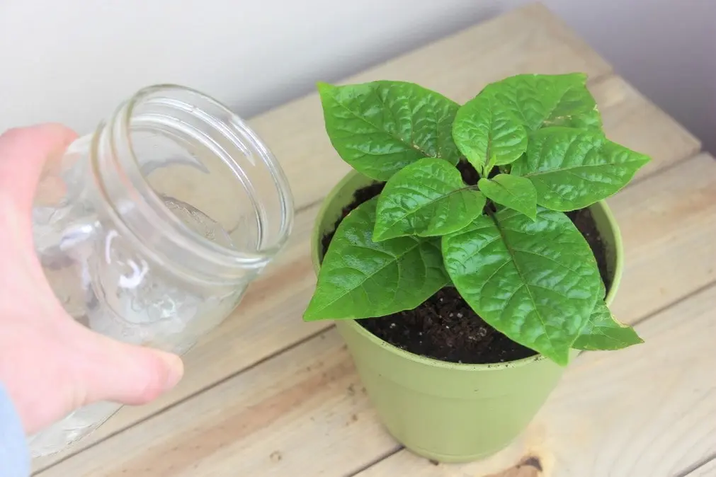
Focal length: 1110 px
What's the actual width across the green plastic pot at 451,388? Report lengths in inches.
5.3
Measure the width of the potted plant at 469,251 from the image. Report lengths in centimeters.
15.2
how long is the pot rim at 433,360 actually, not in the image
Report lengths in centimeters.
12.7
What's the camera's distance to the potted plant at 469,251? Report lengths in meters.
0.425
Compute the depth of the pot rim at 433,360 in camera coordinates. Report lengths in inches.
17.6
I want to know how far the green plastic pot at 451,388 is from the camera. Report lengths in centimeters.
46.3
